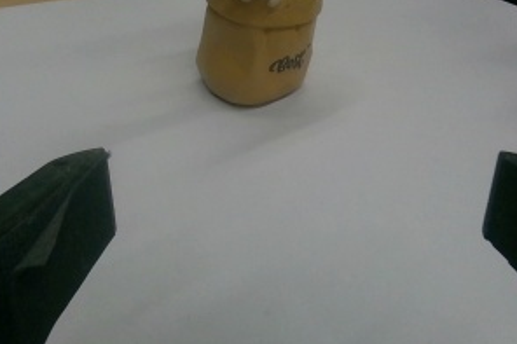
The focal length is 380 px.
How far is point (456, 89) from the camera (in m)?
0.321
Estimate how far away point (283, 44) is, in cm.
24.5
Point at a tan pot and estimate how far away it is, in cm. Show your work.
Position in the image: (254, 56)
Edge pixels: (205, 25), (312, 43)
Apparent size = sqrt((312 - 205)**2 + (43 - 25)**2) = 109 px
Physical size ~ 7.4 cm
Depth = focal length * physical size / apparent size = 380 * 7.4 / 109 = 25.8 cm
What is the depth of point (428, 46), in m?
0.383
